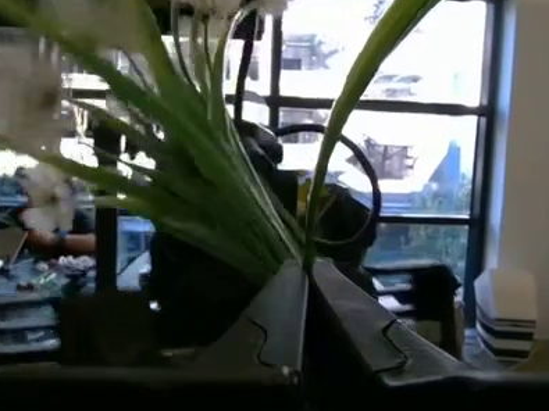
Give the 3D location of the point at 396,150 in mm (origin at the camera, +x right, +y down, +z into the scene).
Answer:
(917, -415, 3393)

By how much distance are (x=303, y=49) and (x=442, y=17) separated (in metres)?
1.036

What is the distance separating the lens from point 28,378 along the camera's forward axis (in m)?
0.034

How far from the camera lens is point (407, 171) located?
3414 millimetres

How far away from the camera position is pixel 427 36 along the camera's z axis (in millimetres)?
3252

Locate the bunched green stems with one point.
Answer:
(260, 225)

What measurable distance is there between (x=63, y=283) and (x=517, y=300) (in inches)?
107.60

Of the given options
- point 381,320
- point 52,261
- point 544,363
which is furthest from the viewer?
point 544,363

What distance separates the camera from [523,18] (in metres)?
2.997

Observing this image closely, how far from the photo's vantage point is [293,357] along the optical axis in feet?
0.199

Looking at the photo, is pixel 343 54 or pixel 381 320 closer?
pixel 381 320

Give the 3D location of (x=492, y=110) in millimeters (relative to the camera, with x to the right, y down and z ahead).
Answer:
(1579, -691, 3262)

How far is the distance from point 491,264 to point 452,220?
0.417 meters

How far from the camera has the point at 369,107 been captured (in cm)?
334.5

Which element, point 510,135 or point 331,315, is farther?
point 510,135

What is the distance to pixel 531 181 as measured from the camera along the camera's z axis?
10.178 feet

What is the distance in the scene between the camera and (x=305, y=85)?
3.263 metres

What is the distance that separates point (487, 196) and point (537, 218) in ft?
1.194
